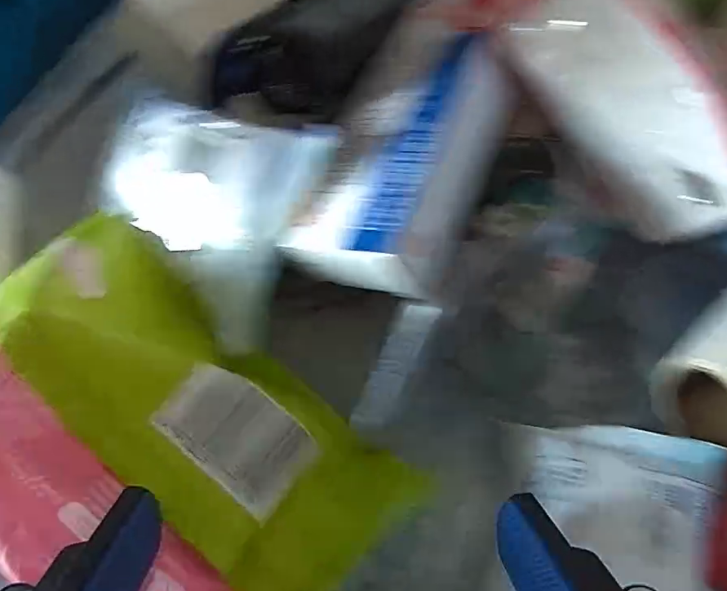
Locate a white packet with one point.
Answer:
(592, 544)

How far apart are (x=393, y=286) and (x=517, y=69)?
84 millimetres

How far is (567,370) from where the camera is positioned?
172 mm

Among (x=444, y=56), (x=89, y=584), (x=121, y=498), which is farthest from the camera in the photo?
(x=444, y=56)

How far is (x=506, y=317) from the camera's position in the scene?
0.592 ft

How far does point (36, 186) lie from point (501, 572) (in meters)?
0.288

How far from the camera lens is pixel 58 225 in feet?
0.710

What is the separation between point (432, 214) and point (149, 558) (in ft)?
0.352

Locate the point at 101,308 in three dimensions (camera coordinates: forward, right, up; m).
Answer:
(0.131, -0.075, -0.002)

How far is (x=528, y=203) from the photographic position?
0.148 m

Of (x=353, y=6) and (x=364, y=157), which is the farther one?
(x=353, y=6)

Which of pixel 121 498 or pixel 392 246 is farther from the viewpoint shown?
pixel 392 246

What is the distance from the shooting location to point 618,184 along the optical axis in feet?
0.479

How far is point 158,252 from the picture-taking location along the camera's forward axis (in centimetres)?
15.9

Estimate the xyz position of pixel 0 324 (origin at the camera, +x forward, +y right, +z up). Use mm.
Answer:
(114, -101, -5)

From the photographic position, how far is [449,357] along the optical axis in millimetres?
175

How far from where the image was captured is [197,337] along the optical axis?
14.1 cm

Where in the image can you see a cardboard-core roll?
(716, 382)

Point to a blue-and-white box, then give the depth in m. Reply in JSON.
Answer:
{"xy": [422, 175], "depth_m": 0.134}

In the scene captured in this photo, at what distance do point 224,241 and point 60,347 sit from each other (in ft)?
0.189
